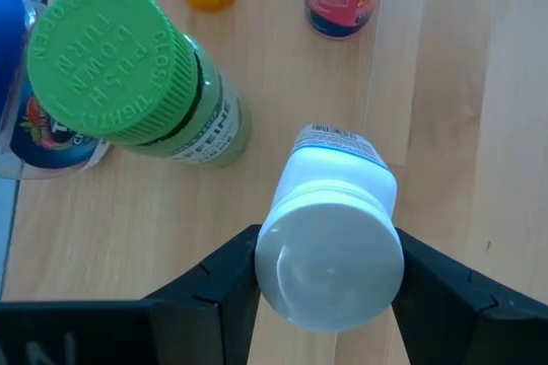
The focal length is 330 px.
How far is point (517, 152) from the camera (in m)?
0.228
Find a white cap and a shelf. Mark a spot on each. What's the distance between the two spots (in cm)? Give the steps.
White cap: pixel (330, 248), depth ≈ 8.5 cm
Shelf: pixel (477, 131), depth ≈ 23.0 cm
Gap across the image ≈ 13.1 cm
Depth gap = 23.0 − 8.5 = 14.5 cm
Distance = √(gap across the image² + depth gap²) = √(13.1² + 14.5²) = 19.5 cm
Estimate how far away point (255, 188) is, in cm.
19.3
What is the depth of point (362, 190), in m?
0.100
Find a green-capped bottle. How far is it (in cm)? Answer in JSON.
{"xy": [121, 82], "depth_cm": 9.9}
